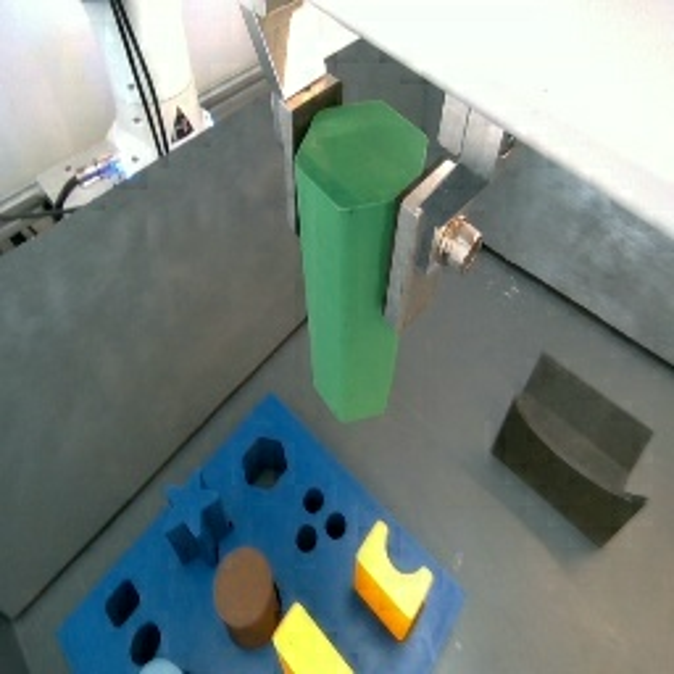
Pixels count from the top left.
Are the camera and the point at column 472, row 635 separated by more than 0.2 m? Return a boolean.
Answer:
true
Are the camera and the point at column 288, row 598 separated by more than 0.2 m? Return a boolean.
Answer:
true
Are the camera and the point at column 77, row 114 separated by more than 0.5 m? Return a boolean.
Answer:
true
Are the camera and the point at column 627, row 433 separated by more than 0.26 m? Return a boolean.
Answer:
true
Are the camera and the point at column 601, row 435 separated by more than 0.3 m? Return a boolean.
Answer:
true
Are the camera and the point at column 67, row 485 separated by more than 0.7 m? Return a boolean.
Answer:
false
